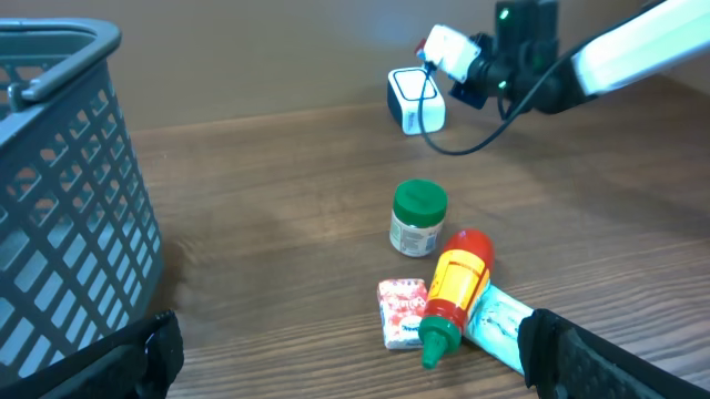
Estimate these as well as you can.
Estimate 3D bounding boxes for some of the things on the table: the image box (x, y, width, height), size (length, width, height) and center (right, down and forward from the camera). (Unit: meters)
- green-lidded jar: [389, 180, 59, 77], [0.063, 0.062, 0.083], [0.081, 0.031, 0.469] m

